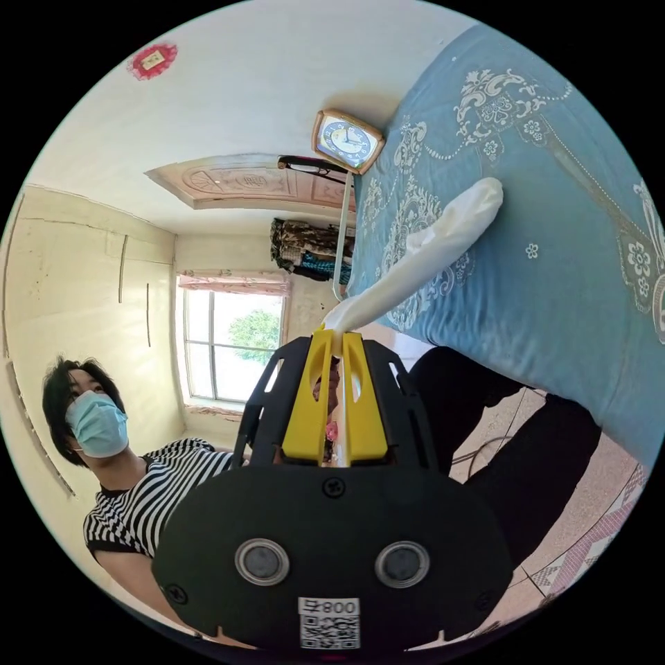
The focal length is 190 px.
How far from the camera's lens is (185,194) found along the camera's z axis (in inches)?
64.24

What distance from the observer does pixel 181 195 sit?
1580 mm

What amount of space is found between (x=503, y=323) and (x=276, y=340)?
3.945 meters

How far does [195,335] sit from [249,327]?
1.394m

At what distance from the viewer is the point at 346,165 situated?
1025 mm

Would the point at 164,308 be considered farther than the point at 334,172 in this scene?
Yes

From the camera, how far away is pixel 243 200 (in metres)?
2.034

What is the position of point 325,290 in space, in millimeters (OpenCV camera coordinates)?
(-104, -890, 3646)

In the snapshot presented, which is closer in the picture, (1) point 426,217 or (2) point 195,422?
(1) point 426,217

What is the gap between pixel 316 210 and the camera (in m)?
2.233

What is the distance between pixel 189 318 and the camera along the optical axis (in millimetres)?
3656

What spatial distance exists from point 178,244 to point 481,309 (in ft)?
15.528

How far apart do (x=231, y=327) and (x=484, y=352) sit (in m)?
4.249

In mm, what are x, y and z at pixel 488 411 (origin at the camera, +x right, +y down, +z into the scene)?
(779, 367, 735)

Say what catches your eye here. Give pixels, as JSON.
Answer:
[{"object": "blue bedspread", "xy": [553, 306]}]

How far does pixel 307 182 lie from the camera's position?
1.610 m

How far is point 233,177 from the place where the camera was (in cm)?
145.3

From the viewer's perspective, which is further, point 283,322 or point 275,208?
point 283,322
